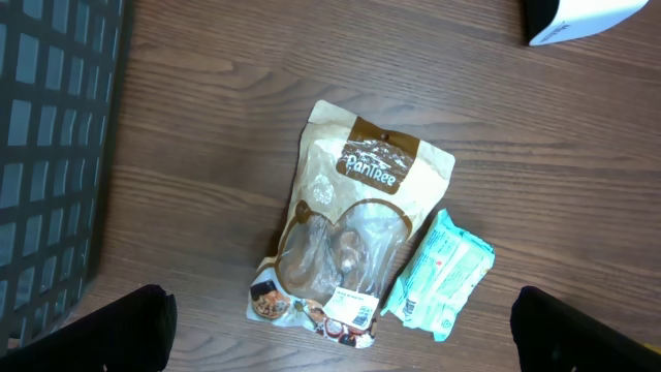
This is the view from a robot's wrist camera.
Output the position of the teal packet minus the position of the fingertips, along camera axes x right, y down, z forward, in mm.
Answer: 121, 43, 241
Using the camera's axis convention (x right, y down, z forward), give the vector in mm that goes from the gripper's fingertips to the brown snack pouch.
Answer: 42, -46, 240
